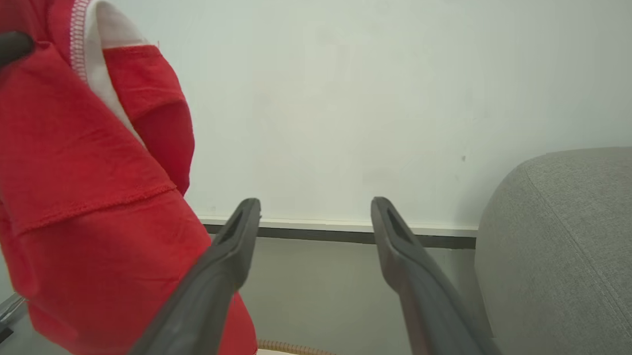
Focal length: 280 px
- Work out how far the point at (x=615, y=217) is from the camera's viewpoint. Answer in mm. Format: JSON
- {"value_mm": 253}
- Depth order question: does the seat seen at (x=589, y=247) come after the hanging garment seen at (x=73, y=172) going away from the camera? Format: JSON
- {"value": true}
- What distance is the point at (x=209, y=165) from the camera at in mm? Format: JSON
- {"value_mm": 759}
